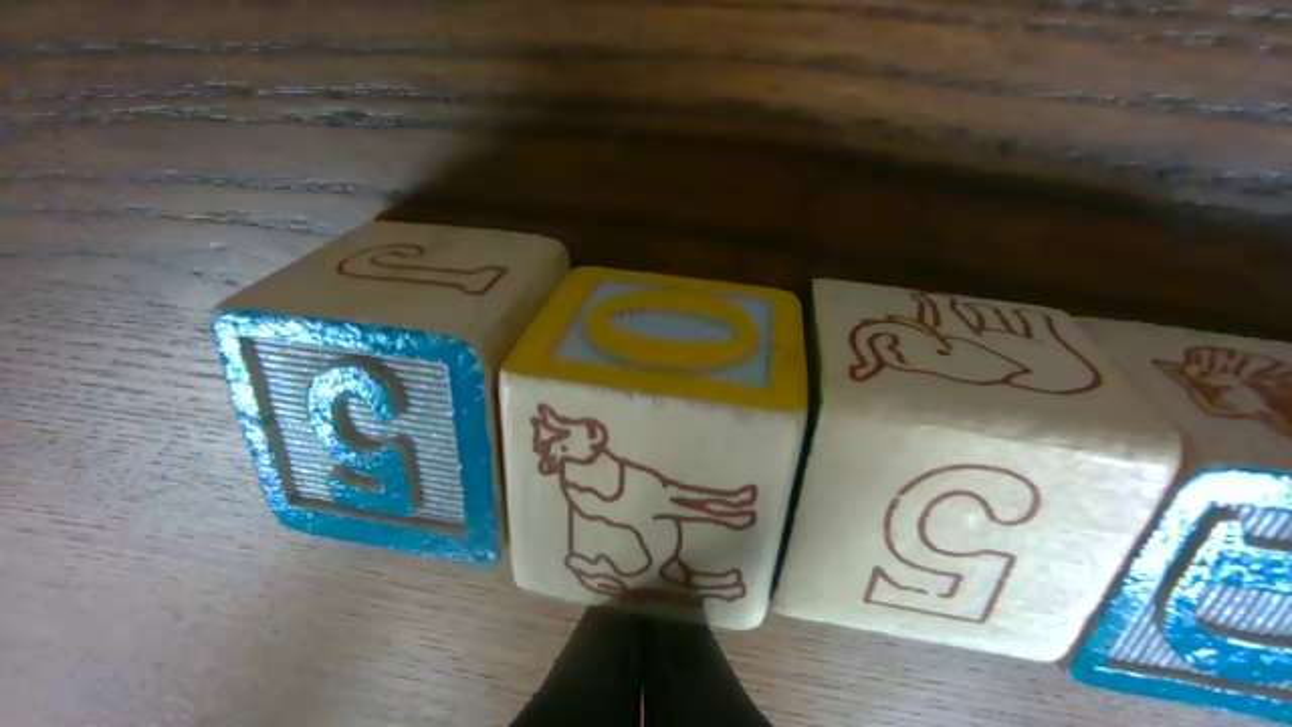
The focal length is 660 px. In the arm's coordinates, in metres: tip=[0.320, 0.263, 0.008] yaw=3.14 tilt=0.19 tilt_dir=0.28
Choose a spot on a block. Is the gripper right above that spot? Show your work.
Block: pixel (366, 340)
Going straight down, the gripper lands at: (657, 526)
Offset right in the picture ≈ -0.024 m
Offset up in the picture ≈ 0.047 m
Picture right, in the arm's axes = (cos(yaw), sin(yaw)) = (cos(3.14), sin(3.14)) = (-1.000, 0.002)
Picture up, in the arm's axes = (-sin(yaw), cos(yaw)) = (-0.002, -1.000)
Move = offset right × picture right + offset up × picture up = -0.024 × (-1.000, 0.002) + 0.047 × (-0.002, -1.000) = (0.024, -0.047) m
Goal = tip + move = (0.320, 0.263) + (0.024, -0.047) = (0.344, 0.216) m
Length of the move = √(0.024² + (-0.047)²) = 0.053 m
Lined up (within 0.02 m)? 0.053 ≥ 0.02, so no
